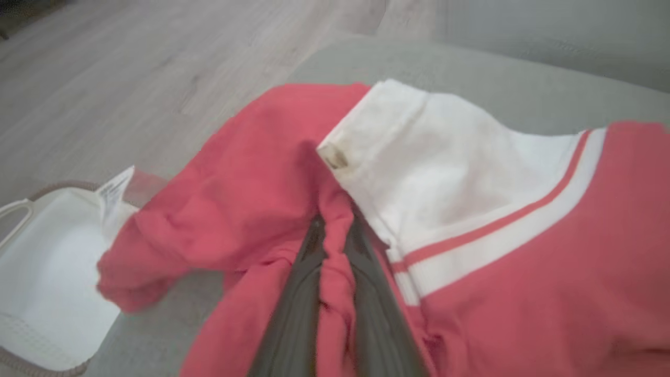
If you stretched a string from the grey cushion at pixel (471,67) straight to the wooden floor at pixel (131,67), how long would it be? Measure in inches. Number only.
39.9

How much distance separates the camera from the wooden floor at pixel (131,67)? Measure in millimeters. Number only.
795

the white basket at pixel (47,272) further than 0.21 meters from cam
Yep

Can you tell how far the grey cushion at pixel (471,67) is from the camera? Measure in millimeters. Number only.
192

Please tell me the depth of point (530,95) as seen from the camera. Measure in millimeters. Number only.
172

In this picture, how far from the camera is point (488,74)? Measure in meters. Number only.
0.188

